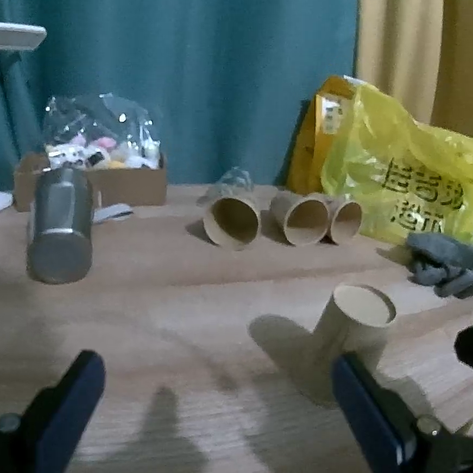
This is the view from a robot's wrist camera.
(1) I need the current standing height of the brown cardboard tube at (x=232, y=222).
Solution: 5.8 centimeters
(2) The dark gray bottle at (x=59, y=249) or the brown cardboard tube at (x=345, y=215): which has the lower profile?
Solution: the brown cardboard tube
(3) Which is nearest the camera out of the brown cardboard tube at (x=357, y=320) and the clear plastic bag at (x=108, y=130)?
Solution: the brown cardboard tube
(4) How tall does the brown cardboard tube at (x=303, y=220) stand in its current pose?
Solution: 6.4 centimeters
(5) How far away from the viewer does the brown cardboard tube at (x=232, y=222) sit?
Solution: 46.4 centimeters
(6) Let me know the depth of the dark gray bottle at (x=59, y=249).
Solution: 31.2 centimeters
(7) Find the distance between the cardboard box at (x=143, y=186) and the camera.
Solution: 52.1 centimeters
